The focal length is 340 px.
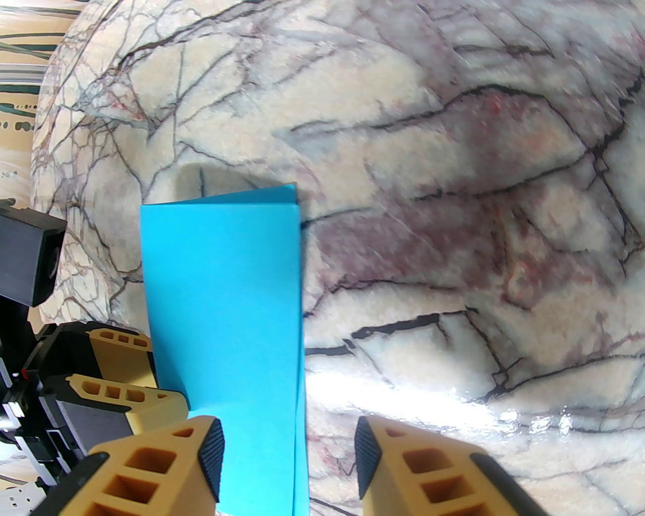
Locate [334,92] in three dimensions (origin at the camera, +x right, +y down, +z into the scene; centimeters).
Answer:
(1.7, -6.6, 12.0)

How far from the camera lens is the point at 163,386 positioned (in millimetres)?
164

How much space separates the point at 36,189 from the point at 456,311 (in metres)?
0.616

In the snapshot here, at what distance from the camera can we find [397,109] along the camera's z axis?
0.350 ft

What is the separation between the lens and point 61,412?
11.6cm

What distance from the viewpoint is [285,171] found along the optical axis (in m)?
0.138

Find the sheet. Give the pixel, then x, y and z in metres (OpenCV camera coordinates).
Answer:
[226, 303], at (-0.028, 0.018, 0.143)

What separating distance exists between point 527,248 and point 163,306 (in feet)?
0.503

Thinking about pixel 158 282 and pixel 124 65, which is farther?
pixel 124 65

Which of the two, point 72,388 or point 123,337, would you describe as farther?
point 123,337

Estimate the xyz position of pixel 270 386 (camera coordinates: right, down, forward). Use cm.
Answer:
(-1.0, 5.7, 14.6)

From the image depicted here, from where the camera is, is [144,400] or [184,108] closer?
[144,400]

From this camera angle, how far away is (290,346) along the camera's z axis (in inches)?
5.56

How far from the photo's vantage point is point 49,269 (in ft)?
0.457

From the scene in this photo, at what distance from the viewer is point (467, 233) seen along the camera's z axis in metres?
0.099

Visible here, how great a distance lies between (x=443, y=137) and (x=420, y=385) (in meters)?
0.089

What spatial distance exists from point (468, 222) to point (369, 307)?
0.158 ft

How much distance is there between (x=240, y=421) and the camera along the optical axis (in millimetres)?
155
